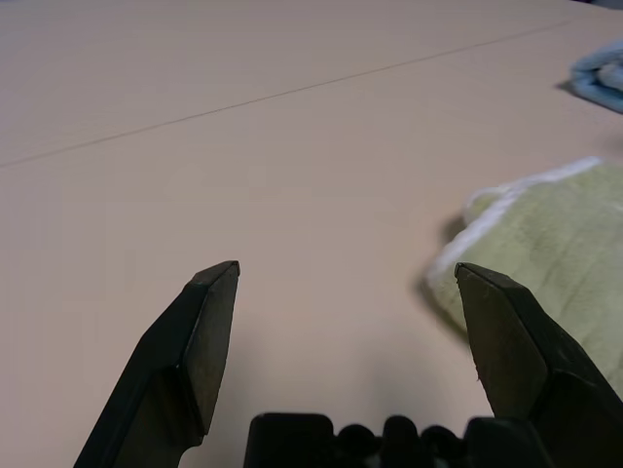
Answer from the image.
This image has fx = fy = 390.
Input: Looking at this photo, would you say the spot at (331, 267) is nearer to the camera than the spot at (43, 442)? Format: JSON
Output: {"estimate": false}
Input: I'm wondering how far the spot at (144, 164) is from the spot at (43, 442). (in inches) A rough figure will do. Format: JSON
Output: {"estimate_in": 7}
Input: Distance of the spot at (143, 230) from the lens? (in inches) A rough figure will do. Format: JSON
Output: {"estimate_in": 9}
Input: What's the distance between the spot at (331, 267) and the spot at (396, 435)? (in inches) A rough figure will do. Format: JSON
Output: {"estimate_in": 6}
